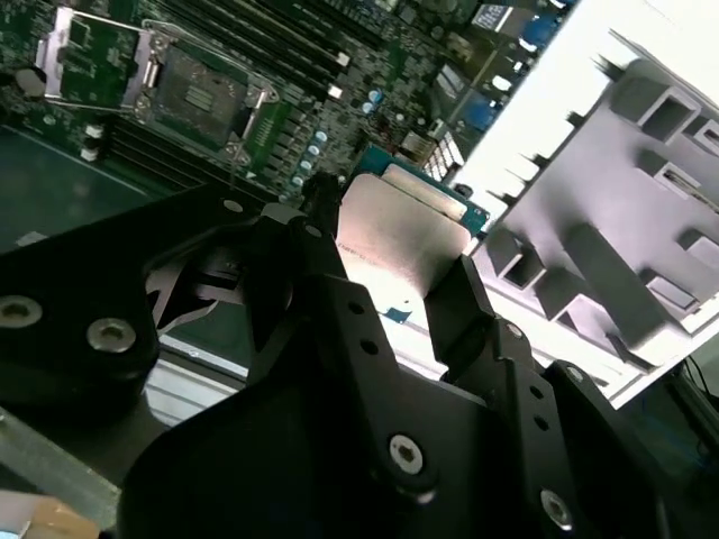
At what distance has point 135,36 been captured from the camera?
0.310 meters

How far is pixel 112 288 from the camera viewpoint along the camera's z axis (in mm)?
72

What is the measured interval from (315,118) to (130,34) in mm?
140

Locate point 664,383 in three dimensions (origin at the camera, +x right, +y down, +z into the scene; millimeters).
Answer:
(790, 303, 1135)

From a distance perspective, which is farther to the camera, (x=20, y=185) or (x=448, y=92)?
(x=20, y=185)

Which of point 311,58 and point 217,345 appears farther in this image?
point 311,58

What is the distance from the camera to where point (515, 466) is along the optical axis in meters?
0.074

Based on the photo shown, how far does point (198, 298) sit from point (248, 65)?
0.262 meters

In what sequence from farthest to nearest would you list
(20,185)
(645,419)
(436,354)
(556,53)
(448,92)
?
1. (645,419)
2. (20,185)
3. (448,92)
4. (556,53)
5. (436,354)

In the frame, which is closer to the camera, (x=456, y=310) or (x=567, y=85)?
(x=456, y=310)

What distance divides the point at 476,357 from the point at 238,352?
0.190 metres

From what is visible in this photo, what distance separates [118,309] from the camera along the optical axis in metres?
0.069

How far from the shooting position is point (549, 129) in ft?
1.144

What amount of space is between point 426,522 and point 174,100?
1.132 feet

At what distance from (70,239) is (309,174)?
0.291m

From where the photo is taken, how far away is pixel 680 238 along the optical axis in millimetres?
385

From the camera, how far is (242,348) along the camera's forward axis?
0.280 m

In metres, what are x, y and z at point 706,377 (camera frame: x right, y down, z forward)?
(1.121, 0.361, 1.416)

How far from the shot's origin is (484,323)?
12.9 cm

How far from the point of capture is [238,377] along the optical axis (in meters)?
0.270

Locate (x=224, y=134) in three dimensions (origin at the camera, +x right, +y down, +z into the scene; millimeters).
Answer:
(-103, -102, 342)

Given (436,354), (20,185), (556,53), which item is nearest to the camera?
(436,354)

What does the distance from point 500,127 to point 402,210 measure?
2.92 inches
